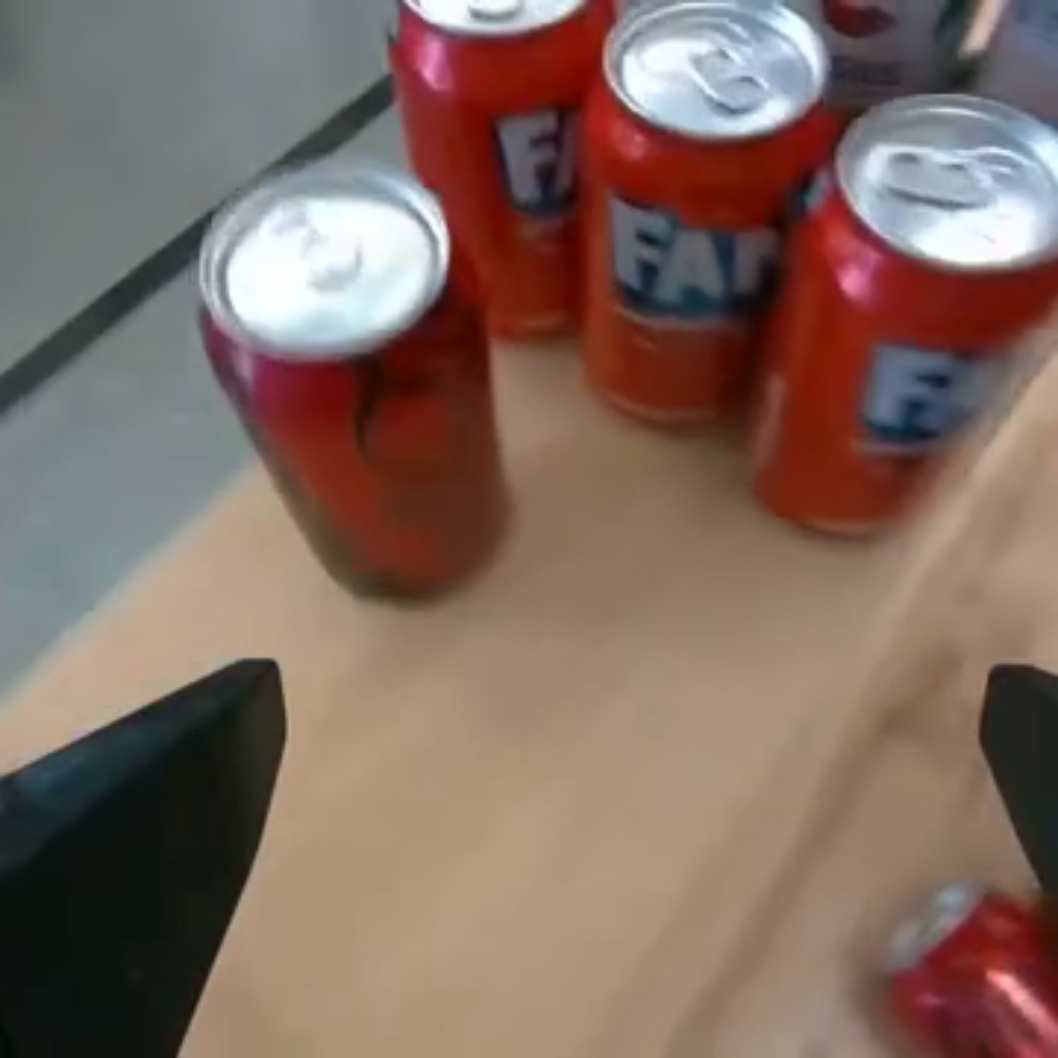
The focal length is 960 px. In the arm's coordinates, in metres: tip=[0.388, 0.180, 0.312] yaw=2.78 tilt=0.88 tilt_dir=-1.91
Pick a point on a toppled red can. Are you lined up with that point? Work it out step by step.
Toppled red can: at (994, 997)
Spot straight below the gripper: (605, 929)
Error right in the image ≈ 0.133 m
Error up in the image ≈ -0.011 m
Image right, in the arm's axes = (cos(yaw), sin(yaw)) = (cos(2.78), sin(2.78)) = (-0.935, 0.354)
Image up, in the arm's axes = (-sin(yaw), cos(yaw)) = (-0.354, -0.935)
Move = error right * image right + error up * image up = 0.133 * (-0.935, 0.354) + (-0.011) * (-0.354, -0.935) = (-0.120, 0.057) m
Goal = tip + move = (0.388, 0.180) + (-0.120, 0.057) = (0.268, 0.237) m
Length of the move = sqrt((-0.120)^2 + 0.057^2) = 0.133 m
Lined up (within 0.02 m)? 0.133 >= 0.02, so no
